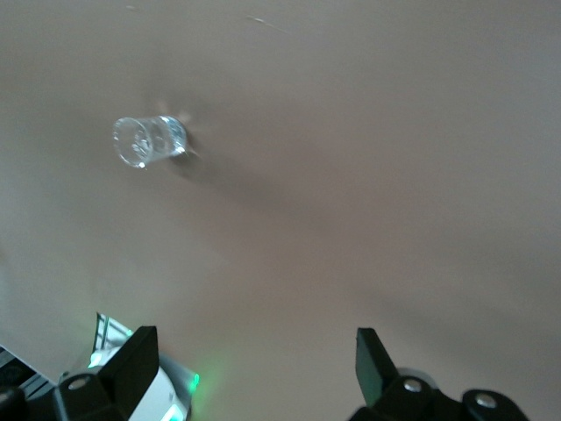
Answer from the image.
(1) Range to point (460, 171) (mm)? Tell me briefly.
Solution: The camera is 290 mm from point (460, 171).
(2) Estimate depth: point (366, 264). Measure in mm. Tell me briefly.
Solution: I'd say 349 mm.
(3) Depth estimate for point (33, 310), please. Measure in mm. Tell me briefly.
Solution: The camera is 615 mm from point (33, 310).
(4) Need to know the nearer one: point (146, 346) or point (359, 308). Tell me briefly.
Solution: Point (146, 346) is nearer the lens.
